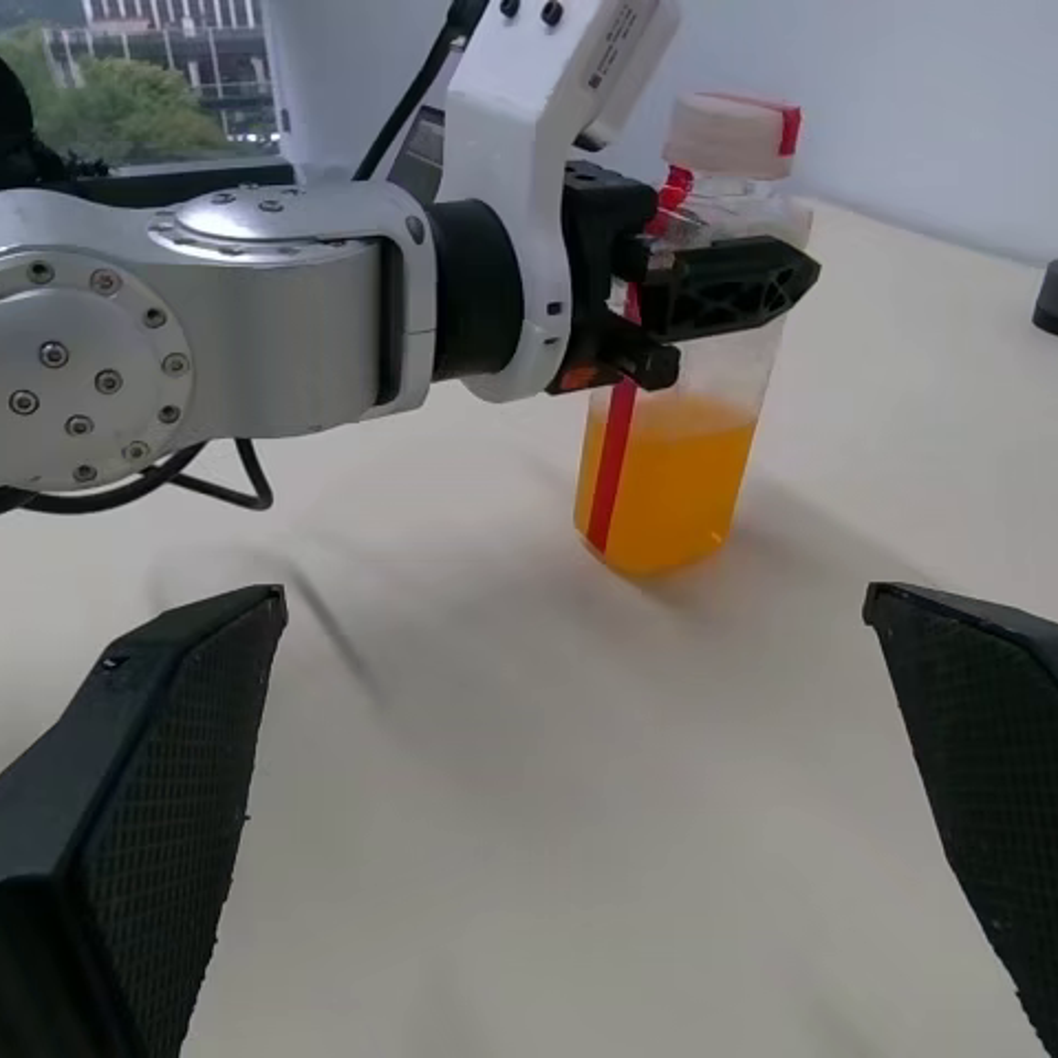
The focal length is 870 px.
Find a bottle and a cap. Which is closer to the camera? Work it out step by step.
Bottle: pixel (664, 452), depth ≈ 29.8 cm
Cap: pixel (724, 133), depth ≈ 24.7 cm
Depths: 24.7 < 29.8
Closer to the camera: cap
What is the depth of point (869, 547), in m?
0.352
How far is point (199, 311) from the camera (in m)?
0.191
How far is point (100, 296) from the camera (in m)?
0.181
